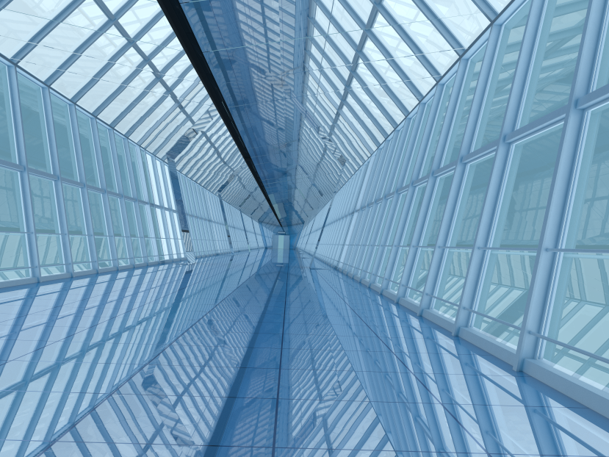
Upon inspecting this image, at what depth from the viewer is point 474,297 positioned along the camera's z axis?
751 cm

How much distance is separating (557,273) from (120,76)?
56.3m

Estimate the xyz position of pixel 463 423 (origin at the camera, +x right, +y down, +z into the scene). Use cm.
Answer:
(88, 102, 387)

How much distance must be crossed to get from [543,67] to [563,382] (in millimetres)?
31825

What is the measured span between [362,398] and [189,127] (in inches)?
527

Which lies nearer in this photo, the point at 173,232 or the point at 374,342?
the point at 374,342

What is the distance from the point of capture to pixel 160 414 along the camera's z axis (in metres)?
3.83

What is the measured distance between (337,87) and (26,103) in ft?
88.4

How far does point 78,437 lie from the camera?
338cm

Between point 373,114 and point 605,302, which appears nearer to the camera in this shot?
point 373,114

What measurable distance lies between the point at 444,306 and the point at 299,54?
1377 cm

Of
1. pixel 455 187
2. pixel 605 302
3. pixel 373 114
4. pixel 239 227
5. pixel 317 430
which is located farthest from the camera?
pixel 239 227

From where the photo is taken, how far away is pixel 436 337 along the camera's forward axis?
24.0 feet

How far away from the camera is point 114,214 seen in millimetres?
34352

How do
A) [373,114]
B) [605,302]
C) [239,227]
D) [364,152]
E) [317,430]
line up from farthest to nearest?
[239,227]
[605,302]
[364,152]
[373,114]
[317,430]

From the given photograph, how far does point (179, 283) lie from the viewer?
574 inches

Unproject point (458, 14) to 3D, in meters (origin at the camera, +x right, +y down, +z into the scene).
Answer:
(2.33, -3.13, 8.90)

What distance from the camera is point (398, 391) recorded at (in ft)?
15.2

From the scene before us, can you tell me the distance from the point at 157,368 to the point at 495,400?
2.40 m

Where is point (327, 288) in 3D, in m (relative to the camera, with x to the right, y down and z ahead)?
(0.50, 1.23, 14.63)

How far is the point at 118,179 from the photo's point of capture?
2141cm

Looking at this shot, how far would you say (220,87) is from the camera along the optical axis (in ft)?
36.3

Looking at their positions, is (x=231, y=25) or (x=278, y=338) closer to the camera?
(x=278, y=338)
